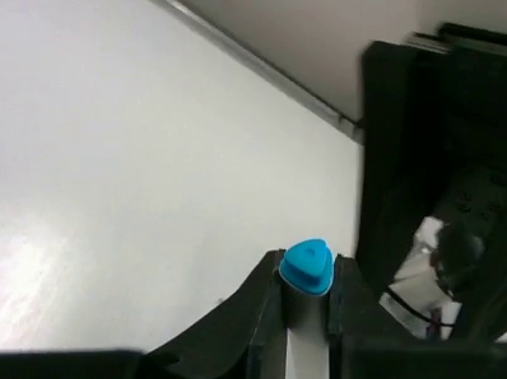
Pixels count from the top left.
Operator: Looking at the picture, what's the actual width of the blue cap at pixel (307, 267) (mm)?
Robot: ~13 mm
